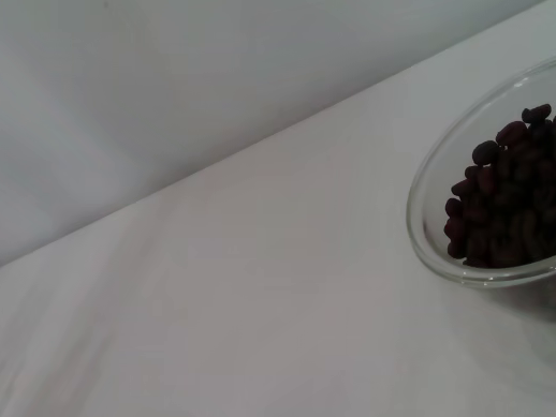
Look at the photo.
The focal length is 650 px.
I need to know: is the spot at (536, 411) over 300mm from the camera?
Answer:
no
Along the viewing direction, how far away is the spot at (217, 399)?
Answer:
365mm, roughly.
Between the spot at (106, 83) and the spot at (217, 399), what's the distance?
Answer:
My estimate is 315mm.
